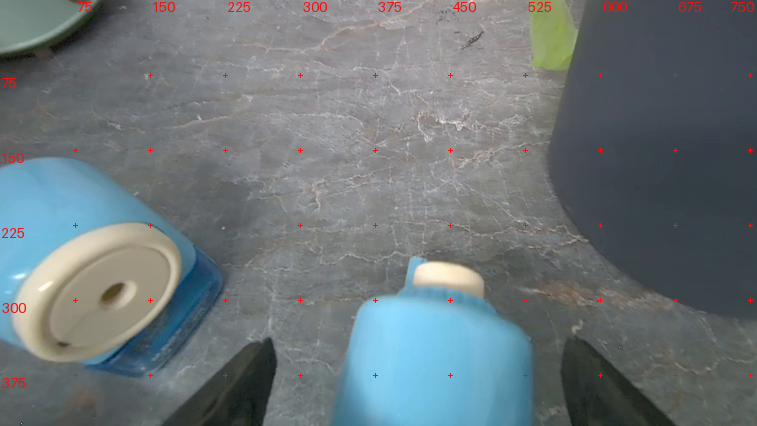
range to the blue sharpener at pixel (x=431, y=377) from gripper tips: 1.2 cm.
